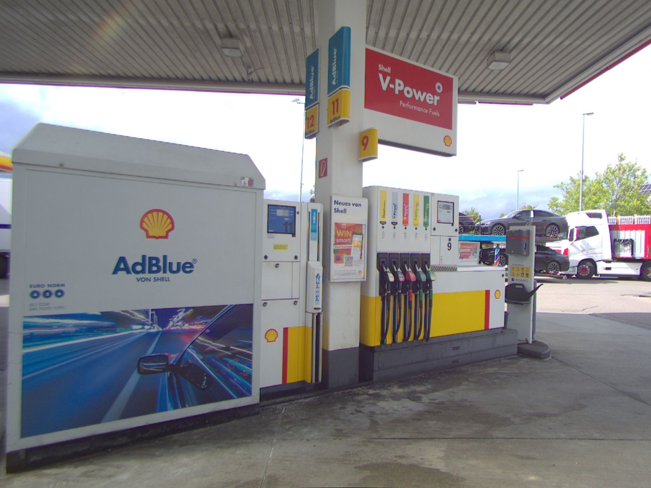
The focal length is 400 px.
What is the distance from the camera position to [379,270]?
4.44m

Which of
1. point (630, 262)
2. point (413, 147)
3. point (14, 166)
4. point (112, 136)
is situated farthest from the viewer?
point (630, 262)

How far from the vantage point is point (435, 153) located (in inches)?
206

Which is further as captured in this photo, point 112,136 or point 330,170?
point 330,170

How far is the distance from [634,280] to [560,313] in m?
14.9

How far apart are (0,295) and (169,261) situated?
1039 millimetres

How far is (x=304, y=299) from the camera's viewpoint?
395 cm

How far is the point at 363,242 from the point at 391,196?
1.96 feet

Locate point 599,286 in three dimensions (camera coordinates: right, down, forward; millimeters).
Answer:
(12473, 1845, 17486)

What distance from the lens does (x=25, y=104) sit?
2.77 meters

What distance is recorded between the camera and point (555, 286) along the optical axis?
16.8m

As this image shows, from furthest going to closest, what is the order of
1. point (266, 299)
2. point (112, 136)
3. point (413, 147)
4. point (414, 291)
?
point (413, 147) → point (414, 291) → point (266, 299) → point (112, 136)

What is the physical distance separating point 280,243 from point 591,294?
1448 cm

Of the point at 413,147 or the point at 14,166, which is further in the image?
the point at 413,147

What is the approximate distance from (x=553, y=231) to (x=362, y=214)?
19348 millimetres

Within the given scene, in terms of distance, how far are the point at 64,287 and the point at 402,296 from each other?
3.23 metres

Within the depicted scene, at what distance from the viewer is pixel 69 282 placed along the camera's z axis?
9.72ft

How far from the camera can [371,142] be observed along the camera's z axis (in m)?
4.13

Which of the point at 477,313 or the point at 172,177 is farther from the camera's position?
the point at 477,313

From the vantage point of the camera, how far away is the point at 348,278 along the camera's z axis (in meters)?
4.31

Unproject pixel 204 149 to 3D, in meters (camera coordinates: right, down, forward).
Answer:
(-1.02, -0.76, 3.46)

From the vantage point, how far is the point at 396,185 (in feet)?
14.8

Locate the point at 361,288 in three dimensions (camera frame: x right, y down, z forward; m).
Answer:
(0.42, 0.49, 4.52)
